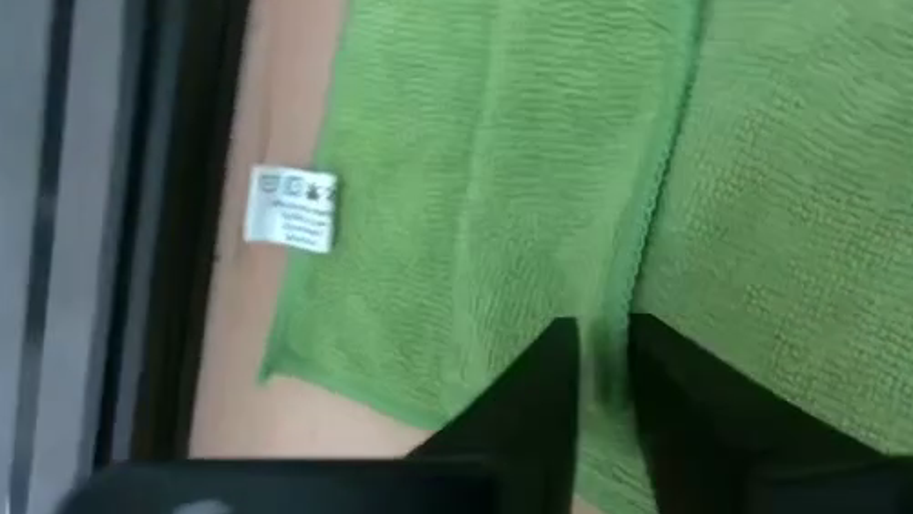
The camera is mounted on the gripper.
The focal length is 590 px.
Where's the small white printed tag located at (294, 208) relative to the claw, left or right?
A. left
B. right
A.
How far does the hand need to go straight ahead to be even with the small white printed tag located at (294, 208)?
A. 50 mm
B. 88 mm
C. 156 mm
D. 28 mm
A.
